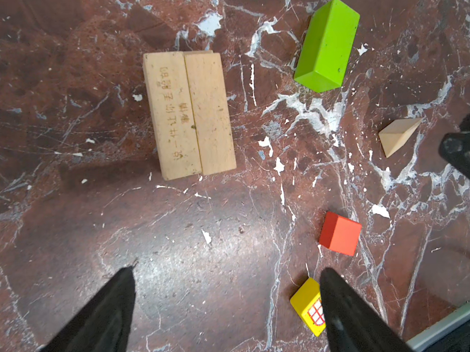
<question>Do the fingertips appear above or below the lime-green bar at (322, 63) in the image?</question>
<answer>Below</answer>
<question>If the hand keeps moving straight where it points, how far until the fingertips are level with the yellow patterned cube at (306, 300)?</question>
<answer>0.069 metres</answer>
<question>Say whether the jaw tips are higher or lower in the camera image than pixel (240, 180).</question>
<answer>Lower</answer>
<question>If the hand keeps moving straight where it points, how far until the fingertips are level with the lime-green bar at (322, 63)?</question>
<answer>0.136 metres</answer>
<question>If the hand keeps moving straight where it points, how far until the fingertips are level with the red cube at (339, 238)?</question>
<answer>0.098 metres</answer>
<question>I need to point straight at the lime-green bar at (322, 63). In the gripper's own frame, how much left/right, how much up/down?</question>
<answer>0.077 metres to the right; 0.057 metres up</answer>
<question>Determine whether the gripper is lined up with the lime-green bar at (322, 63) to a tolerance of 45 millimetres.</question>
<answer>No</answer>
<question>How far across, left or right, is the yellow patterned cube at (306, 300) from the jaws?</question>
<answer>0.069 metres to the right</answer>
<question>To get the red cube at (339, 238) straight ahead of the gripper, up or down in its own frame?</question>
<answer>Down</answer>
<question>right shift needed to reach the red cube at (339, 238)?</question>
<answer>Yes</answer>
